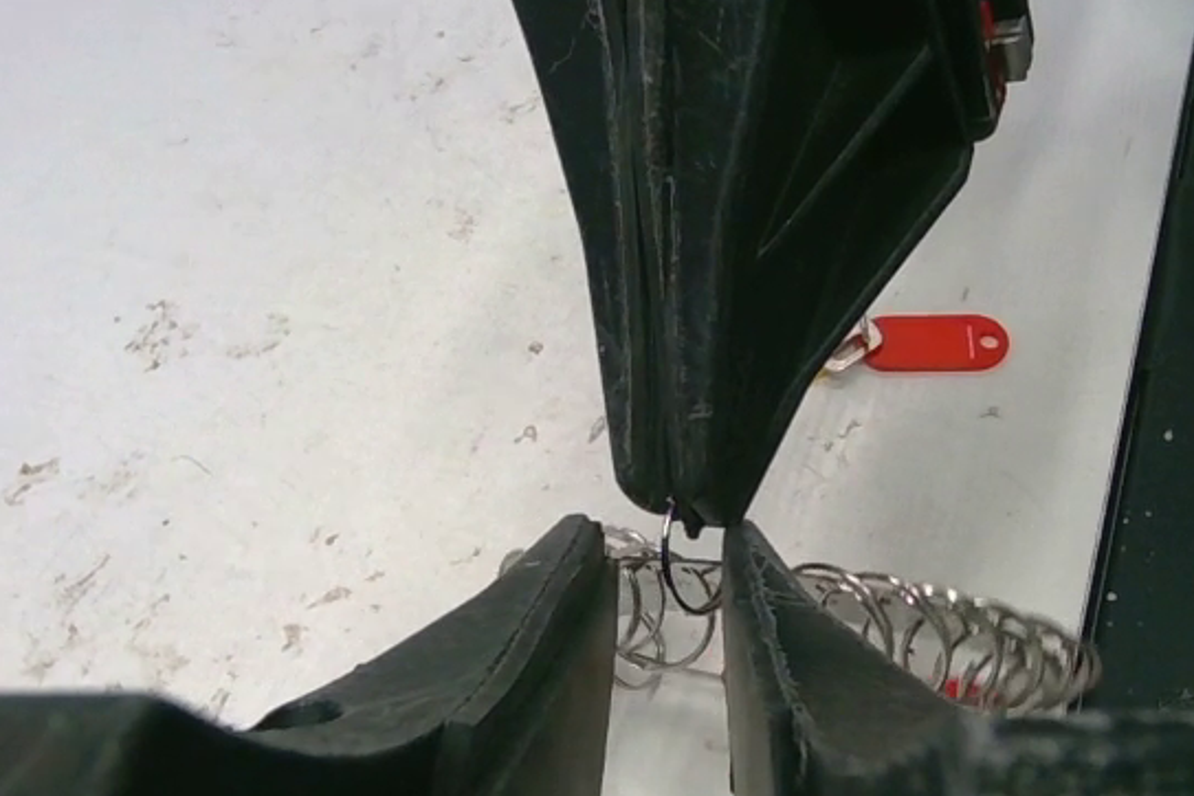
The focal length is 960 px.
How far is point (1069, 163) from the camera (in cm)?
35.4
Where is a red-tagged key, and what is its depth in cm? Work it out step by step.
Position in the image: (942, 339)
Opposite edges: (880, 343), (1008, 343)
Size in the image = 1008 - 880 = 128 px
True size ≈ 4.1 cm
Distance from the camera = focal length · true size / size in the image = 960 · 4.1 / 128 = 30.7 cm
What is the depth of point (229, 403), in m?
0.345
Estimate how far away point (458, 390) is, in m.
0.332
